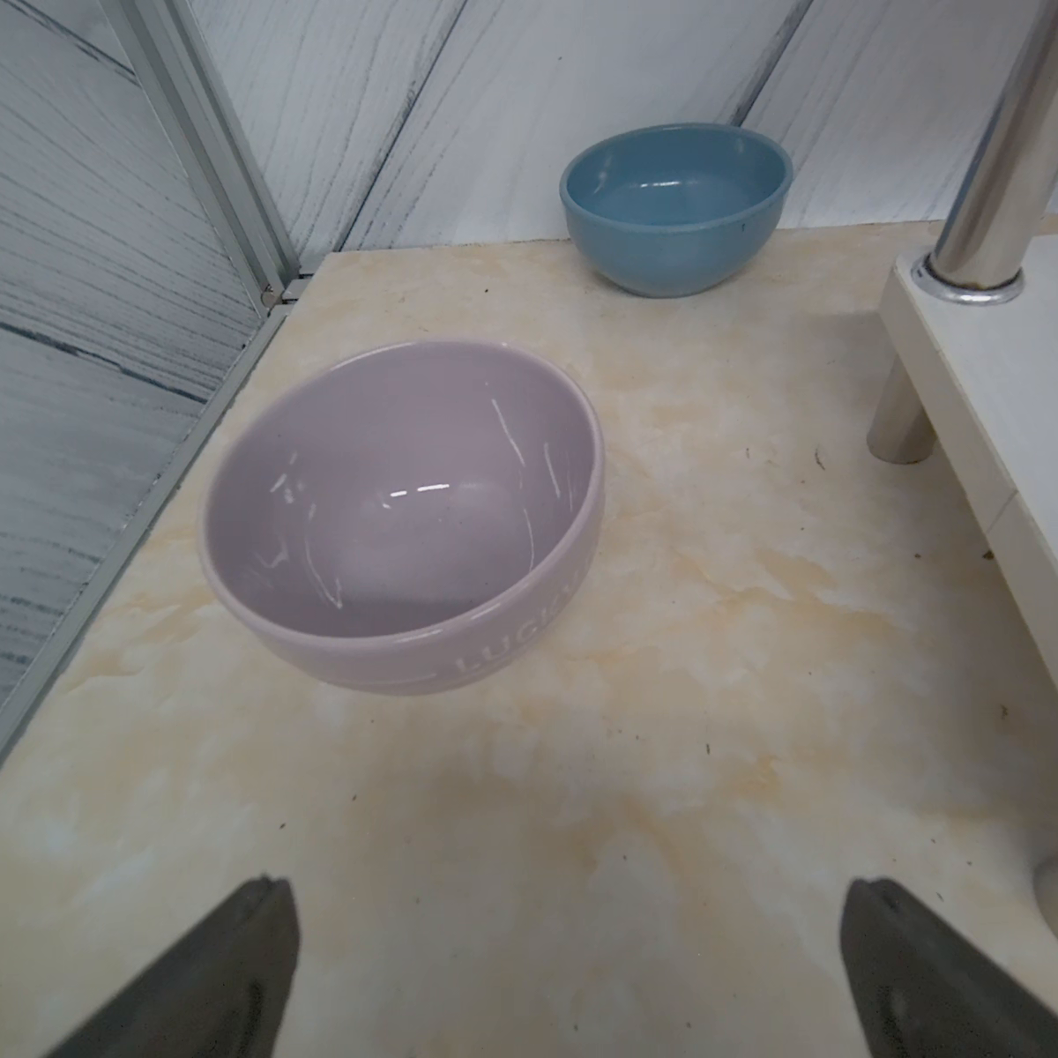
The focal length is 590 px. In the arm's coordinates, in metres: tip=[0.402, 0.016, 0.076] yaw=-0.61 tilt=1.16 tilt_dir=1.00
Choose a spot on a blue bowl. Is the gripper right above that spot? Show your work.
Blue bowl: pixel (673, 196)
Where the gripper would land: (574, 960)
Error right in the image ≈ 0.069 m
Error up in the image ≈ 0.351 m
Image right, in the arm's axes = (cos(yaw), sin(yaw)) = (cos(-0.61), sin(-0.61)) = (0.820, -0.573)
Image up, in the arm's axes = (-sin(yaw), cos(yaw)) = (0.573, 0.820)
Move = error right × image right + error up × image up = 0.069 × (0.820, -0.573) + 0.351 × (0.573, 0.820) = (0.258, 0.248) m
New position = tip + move = (0.402, 0.016) + (0.258, 0.248) = (0.660, 0.264) m
Distance to move = √(0.258² + 0.248²) = 0.358 m
Lined up (within 0.02 m)? 0.358 ≥ 0.02, so no
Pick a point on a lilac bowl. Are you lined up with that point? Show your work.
Lilac bowl: pixel (408, 494)
Where the gripper would land: (574, 960)
Error right in the image ≈ -0.054 m
Error up in the image ≈ 0.130 m
Image right, in the arm's axes = (cos(yaw), sin(yaw)) = (cos(-0.61), sin(-0.61)) = (0.820, -0.573)
Image up, in the arm's axes = (-sin(yaw), cos(yaw)) = (0.573, 0.820)
Move = error right × image right + error up × image up = -0.054 × (0.820, -0.573) + 0.130 × (0.573, 0.820) = (0.030, 0.138) m
New position = tip + move = (0.402, 0.016) + (0.030, 0.138) = (0.432, 0.154) m
Distance to move = √(0.030² + 0.138²) = 0.141 m
Lined up (within 0.02 m)? 0.141 ≥ 0.02, so no
